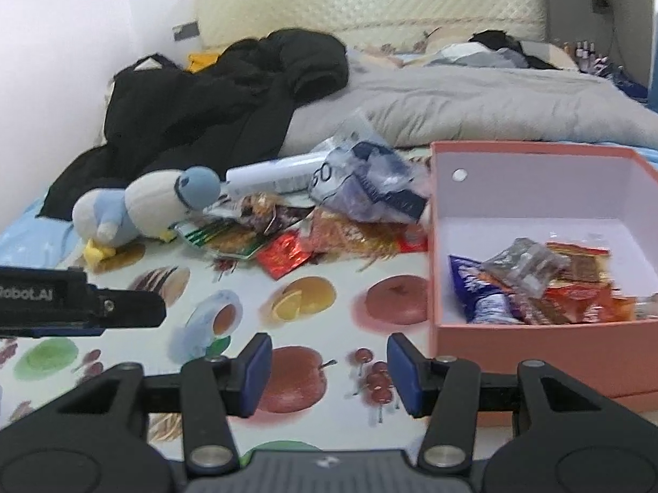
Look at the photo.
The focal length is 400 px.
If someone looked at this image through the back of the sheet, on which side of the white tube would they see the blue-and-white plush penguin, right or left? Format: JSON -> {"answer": "right"}
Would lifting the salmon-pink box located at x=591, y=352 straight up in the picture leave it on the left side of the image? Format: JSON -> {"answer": "no"}
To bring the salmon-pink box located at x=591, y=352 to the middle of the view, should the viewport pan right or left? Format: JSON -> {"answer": "right"}
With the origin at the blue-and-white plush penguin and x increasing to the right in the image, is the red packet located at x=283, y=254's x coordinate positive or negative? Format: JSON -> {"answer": "positive"}
